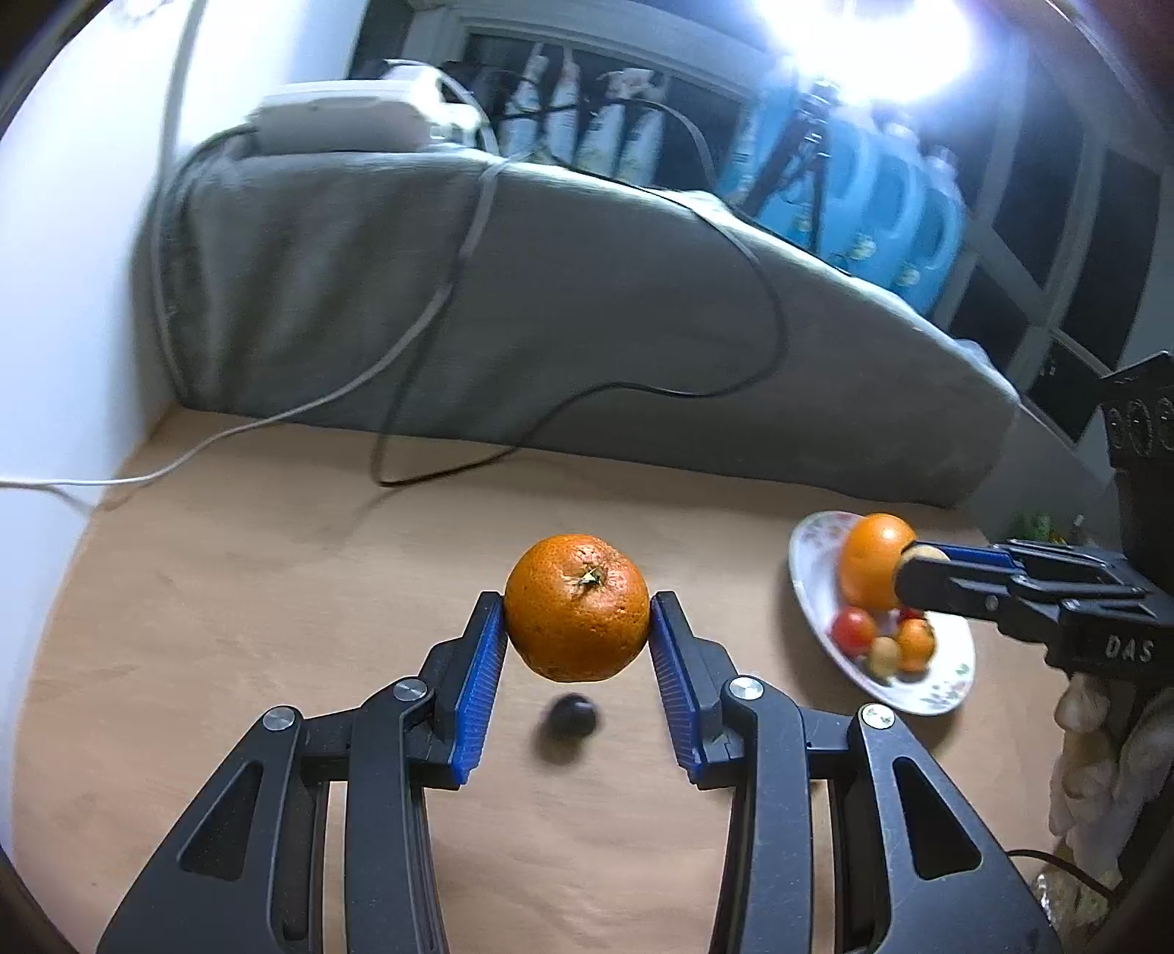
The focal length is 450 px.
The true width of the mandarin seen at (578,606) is 3.7 centimeters.
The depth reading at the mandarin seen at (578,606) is 10.3 centimeters.
